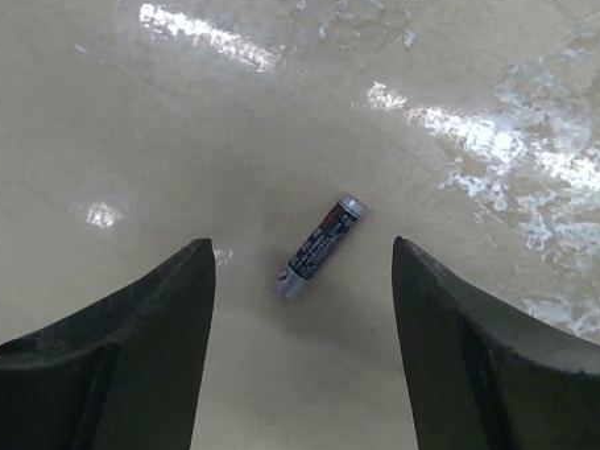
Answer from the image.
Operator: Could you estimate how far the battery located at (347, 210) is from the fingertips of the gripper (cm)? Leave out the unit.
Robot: 4.0
